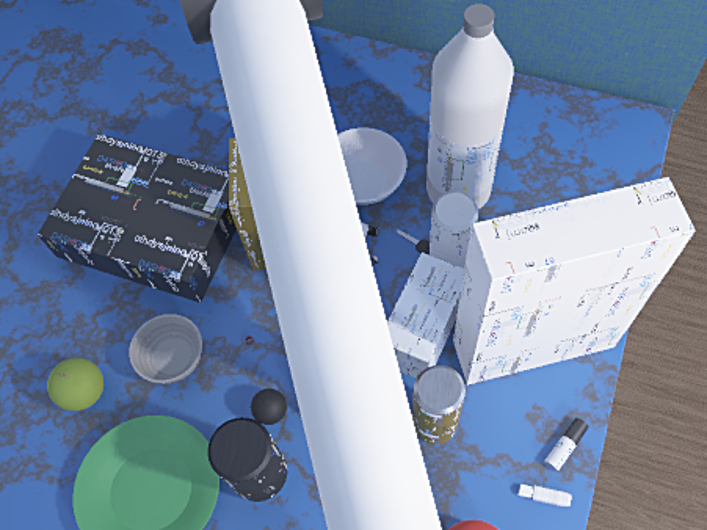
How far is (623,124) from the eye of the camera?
3.524 ft

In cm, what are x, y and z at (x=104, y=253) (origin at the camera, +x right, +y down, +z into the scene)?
(-30.8, -1.4, 95.6)

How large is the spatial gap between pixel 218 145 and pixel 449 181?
0.347 meters

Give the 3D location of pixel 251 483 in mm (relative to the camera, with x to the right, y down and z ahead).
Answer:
(-105, 224, 779)

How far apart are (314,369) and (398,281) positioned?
24.01 inches

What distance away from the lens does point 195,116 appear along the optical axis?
1123 mm

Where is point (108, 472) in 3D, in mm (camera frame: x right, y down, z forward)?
(-283, 241, 885)

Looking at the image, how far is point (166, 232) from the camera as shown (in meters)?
0.964

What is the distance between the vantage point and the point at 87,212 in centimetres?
98.4

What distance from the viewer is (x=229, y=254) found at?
3.332ft

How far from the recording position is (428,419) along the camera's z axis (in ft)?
2.601

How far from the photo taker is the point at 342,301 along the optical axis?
15.09 inches

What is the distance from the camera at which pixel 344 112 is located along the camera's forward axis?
3.648 ft

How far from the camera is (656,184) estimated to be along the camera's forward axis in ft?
2.274

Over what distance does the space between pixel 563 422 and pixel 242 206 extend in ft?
1.472

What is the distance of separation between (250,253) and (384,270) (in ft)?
0.571
